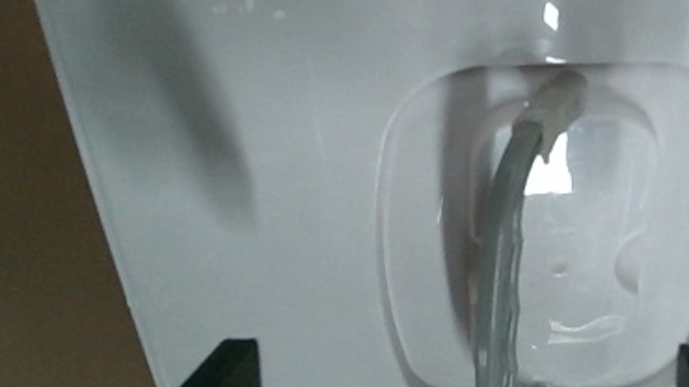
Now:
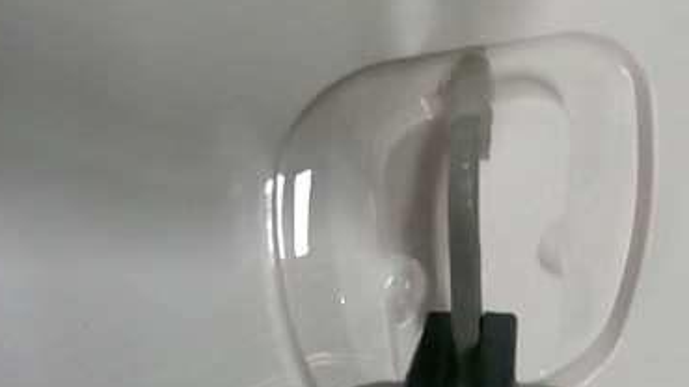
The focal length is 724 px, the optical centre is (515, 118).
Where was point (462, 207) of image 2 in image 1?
moved
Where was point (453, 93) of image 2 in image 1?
moved
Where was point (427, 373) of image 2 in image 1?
on the gripper
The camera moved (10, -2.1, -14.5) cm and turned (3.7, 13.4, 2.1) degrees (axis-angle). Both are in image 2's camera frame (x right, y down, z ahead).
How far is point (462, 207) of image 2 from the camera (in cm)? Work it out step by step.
Match in image 1: it moved, so can't triangulate
Depth by eye ≈ 16.2 cm
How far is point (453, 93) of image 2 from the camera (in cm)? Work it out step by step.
Match in image 1: it moved, so can't triangulate
Depth by eye ≈ 19.3 cm
